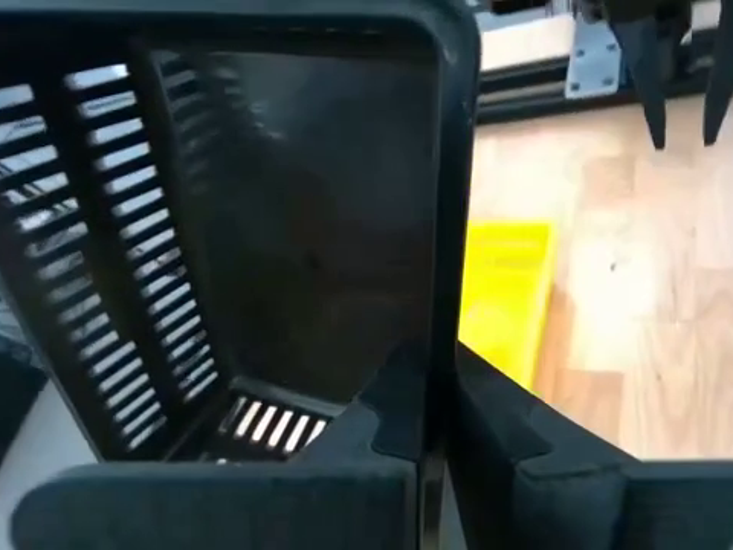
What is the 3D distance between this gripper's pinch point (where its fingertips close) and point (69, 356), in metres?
0.101

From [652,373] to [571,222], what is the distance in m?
0.155

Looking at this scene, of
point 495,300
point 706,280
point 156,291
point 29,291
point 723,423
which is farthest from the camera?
point 495,300

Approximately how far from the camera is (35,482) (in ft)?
6.342

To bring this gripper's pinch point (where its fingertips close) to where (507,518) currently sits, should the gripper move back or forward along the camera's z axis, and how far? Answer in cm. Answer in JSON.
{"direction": "back", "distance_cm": 4.6}

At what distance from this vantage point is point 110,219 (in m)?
0.142

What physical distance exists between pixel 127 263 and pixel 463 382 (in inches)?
4.34

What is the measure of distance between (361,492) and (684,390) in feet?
1.220

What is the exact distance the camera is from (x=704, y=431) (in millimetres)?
310

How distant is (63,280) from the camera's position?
13.3 centimetres

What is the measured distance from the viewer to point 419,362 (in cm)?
9.1

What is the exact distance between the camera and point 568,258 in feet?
1.390

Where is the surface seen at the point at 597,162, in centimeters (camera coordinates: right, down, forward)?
(22.2, -10.7, 46.2)

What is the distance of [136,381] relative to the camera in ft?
0.512

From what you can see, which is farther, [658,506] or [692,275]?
[692,275]

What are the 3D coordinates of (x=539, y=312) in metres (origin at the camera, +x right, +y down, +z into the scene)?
(0.132, 0.028, 0.368)

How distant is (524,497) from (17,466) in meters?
2.550

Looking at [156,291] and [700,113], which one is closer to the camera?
[156,291]

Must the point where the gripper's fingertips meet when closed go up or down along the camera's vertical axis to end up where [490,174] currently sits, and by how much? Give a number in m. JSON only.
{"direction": "up", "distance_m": 0.126}

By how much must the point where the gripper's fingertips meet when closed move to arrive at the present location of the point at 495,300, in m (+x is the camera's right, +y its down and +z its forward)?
(0.098, 0.002, 0.321)

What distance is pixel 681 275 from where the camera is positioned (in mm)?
369

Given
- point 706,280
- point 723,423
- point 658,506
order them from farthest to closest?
point 706,280
point 723,423
point 658,506

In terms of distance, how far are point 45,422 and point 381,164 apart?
8.109 feet

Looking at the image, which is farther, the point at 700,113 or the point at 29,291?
the point at 700,113

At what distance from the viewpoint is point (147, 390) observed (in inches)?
6.29

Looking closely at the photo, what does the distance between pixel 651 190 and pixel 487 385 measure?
1.381 ft

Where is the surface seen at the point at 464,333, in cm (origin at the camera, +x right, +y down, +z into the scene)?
(8.6, 5.1, 42.7)
